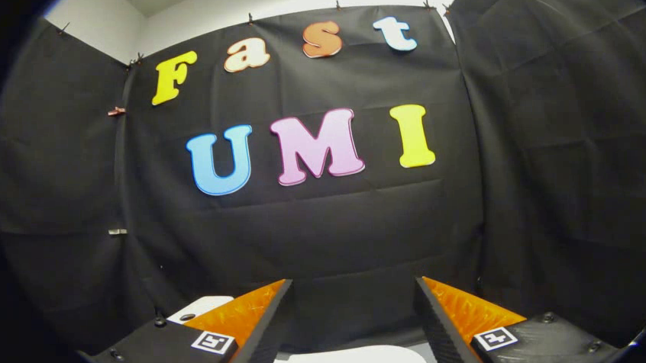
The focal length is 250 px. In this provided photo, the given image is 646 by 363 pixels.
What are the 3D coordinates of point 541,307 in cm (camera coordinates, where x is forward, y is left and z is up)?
(60.1, -88.0, -62.9)

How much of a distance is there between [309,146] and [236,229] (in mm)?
534

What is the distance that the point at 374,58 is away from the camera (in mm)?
1168

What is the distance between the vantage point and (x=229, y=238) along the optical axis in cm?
104.9

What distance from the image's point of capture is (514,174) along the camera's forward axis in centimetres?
85.4

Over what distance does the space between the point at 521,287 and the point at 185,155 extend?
1.74 m

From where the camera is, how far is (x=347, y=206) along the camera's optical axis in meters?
1.04

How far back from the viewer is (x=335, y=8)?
49.40 inches

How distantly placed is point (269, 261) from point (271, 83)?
97.7 cm

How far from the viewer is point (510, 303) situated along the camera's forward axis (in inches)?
31.24

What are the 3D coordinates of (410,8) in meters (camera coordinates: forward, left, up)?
(1.227, -0.540, 1.351)

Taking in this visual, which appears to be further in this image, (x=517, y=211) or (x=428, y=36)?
(x=428, y=36)

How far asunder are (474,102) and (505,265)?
3.131 ft

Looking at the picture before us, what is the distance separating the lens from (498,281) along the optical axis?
900mm

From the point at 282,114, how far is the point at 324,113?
7.96 inches

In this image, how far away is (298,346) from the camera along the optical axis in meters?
0.99

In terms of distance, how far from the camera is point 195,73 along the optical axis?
121.4 cm

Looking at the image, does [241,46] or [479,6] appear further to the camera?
[241,46]

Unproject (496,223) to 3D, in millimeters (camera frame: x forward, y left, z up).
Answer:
(953, -803, -236)

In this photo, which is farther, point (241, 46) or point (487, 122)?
point (241, 46)

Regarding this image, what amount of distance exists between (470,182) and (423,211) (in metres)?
0.30
